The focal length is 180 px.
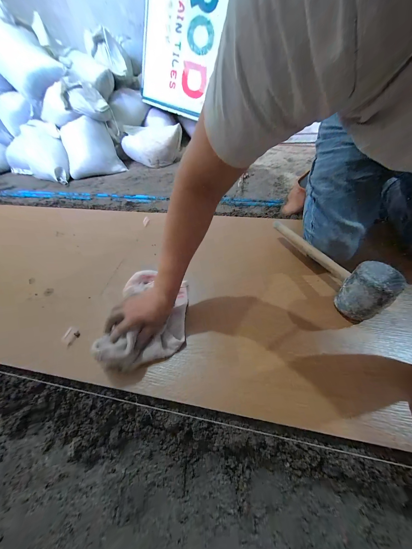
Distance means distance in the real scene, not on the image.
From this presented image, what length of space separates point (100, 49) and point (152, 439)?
6.256 ft

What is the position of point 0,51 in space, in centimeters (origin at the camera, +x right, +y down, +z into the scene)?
(-111.8, -121.8, 98.6)

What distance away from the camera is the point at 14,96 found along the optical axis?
1.061 meters

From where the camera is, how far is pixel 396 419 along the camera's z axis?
294mm

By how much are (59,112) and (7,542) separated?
1.641m

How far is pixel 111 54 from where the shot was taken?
1.139m

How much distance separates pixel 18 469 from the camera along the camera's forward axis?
33.7 centimetres

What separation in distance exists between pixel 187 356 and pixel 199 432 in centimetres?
12.7

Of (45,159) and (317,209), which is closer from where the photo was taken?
(317,209)

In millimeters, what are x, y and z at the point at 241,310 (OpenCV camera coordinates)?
(85, 87, 439)

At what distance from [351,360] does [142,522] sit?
45.8 centimetres

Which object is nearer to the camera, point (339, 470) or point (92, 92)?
point (339, 470)

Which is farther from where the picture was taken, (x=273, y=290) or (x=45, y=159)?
(x=45, y=159)

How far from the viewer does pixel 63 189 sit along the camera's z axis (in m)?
1.082

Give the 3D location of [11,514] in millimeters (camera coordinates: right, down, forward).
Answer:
(-327, 404, 304)

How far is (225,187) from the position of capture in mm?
294

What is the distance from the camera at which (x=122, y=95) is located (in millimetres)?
1184

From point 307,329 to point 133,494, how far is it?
44.2 centimetres

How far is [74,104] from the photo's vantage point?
100.0 cm

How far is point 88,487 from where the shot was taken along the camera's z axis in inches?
12.61

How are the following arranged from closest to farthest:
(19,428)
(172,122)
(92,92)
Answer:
1. (19,428)
2. (92,92)
3. (172,122)

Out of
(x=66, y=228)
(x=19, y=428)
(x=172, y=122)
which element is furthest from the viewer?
(x=172, y=122)

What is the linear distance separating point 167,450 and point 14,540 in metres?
0.255
